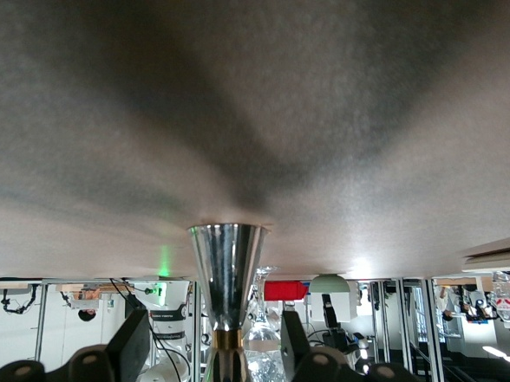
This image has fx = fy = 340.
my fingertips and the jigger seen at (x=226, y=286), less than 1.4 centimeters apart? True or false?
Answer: false
